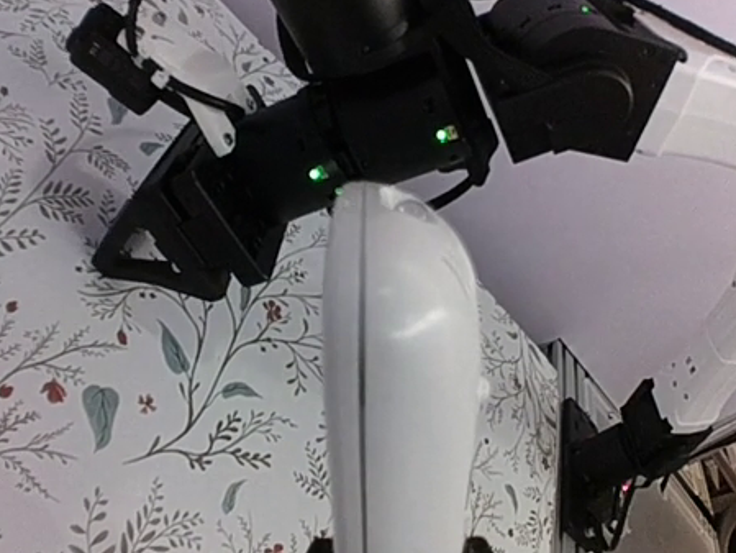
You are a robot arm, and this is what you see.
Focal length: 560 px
**Question:** Does the gap between the lens and pixel (x=686, y=284) exceed 1500mm?
A. No
B. Yes
**Answer:** A.

**Question:** Given 700mm, is pixel (x=690, y=468) nearer the camera than that?
A. Yes
B. No
**Answer:** B.

**Question:** Camera distance of pixel (x=410, y=50)?
A. 63mm
B. 206mm
C. 114mm
**Answer:** B.

**Question:** What distance separates pixel (x=258, y=332) from the camera?
A. 1378mm
B. 695mm
C. 351mm
**Answer:** C.

